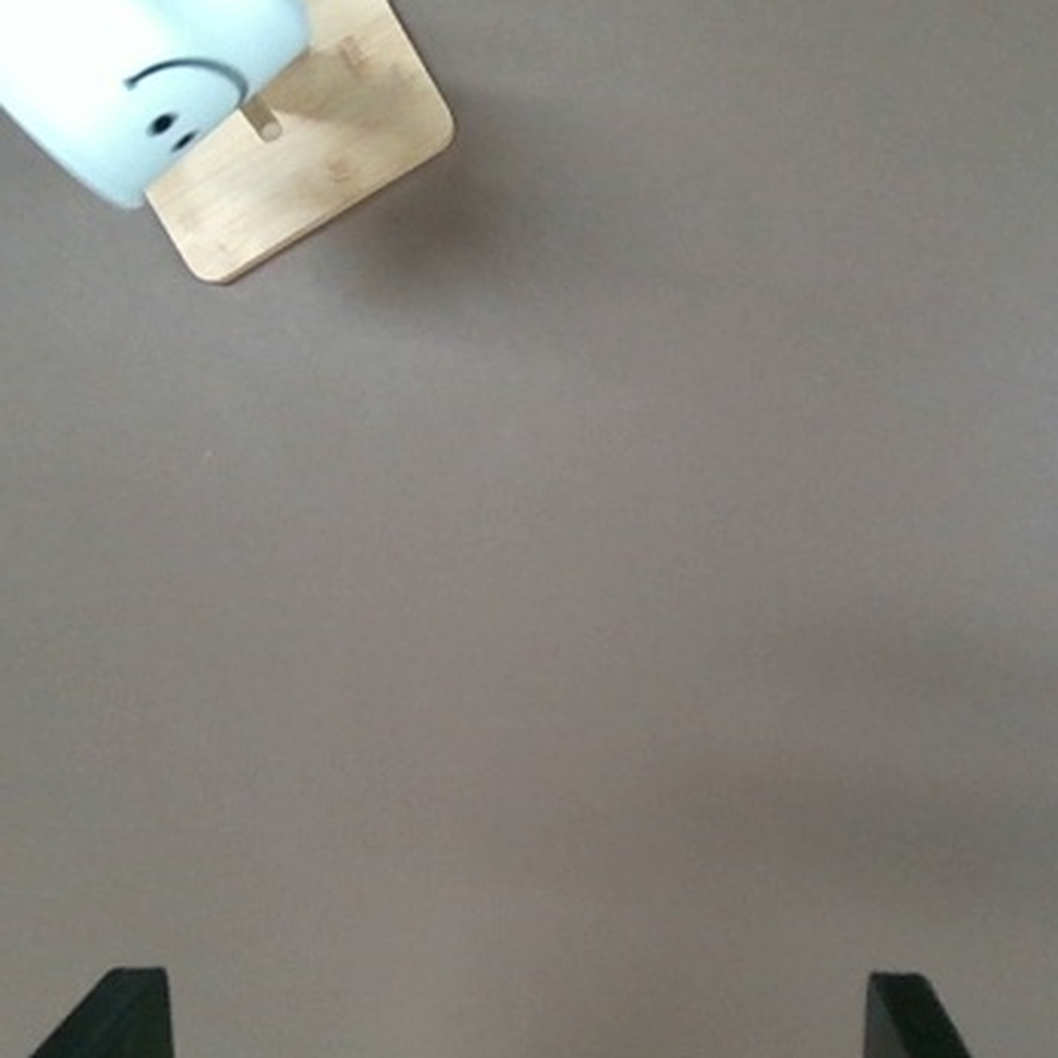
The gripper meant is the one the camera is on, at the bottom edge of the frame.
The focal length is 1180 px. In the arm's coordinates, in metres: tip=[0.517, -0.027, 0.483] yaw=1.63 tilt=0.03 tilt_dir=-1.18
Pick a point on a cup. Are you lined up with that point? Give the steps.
Cup: pixel (120, 62)
Spot straight below the gripper: (599, 617)
Offset right in the picture ≈ -0.125 m
Offset up in the picture ≈ 0.199 m
Picture right, in the arm's axes = (cos(yaw), sin(yaw)) = (cos(1.63), sin(1.63)) = (-0.059, 0.998)
Picture up, in the arm's axes = (-sin(yaw), cos(yaw)) = (-0.998, -0.059)
Move = offset right * picture right + offset up * picture up = -0.125 * (-0.059, 0.998) + 0.199 * (-0.998, -0.059) = (-0.191, -0.136) m
Target = tip + move = (0.517, -0.027) + (-0.191, -0.136) = (0.326, -0.163) m
Length of the move = sqrt((-0.191)^2 + (-0.136)^2) = 0.234 m
Lined up (within 0.02 m)? 0.234 >= 0.02, so no
